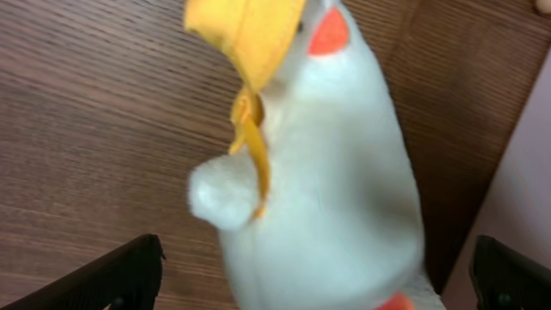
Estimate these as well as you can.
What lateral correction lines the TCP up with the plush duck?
Seen from the wrist camera, the plush duck is offset from the fingertips by 0.2 cm left.
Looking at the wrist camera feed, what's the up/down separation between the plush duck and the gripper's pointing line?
In the gripper frame, the vertical correction needed to align with the plush duck is 1.7 cm up.
